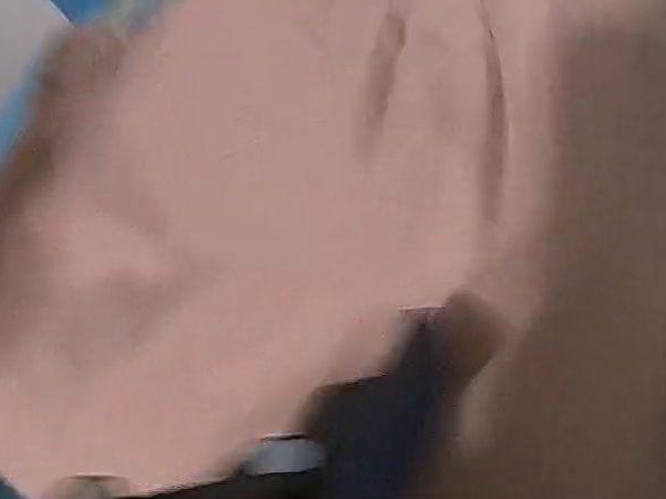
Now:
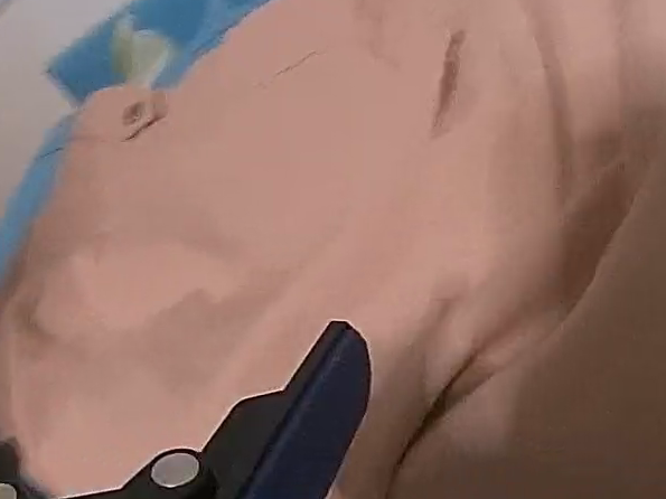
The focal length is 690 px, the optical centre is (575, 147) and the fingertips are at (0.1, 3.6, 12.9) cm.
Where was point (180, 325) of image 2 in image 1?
[103, 306]
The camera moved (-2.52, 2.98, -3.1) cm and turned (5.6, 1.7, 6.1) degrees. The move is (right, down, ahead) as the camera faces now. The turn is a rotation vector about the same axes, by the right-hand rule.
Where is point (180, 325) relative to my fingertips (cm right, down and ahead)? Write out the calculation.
Match in image 1: (103, 306)
Lens distortion: too large to triangulate
Depth by eye ≈ 21.1 cm
Right of the camera ≈ -14.1 cm
Down from the camera ≈ 6.3 cm
From the fingertips = (right, down, depth) − fingertips = (-14.1, 6.3, 21.1) − (0.1, 3.6, 12.9) = (-14.2, 2.7, 8.2) cm
Between the fingers? no
